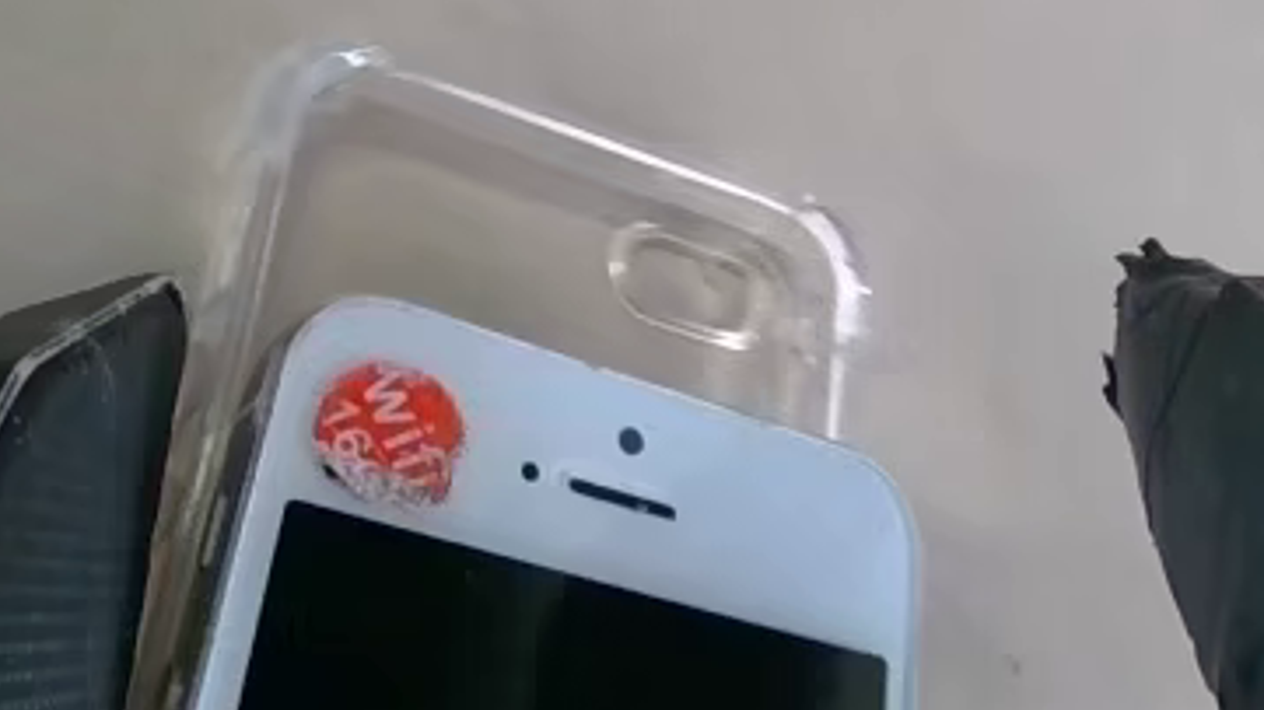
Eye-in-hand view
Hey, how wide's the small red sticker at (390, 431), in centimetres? My estimate is 1.1 cm.
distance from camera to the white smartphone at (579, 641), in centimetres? Estimated at 10.0 cm.
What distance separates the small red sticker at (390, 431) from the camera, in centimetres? I'd say 9.9 cm.
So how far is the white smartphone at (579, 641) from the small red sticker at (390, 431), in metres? It comes to 0.020 m.
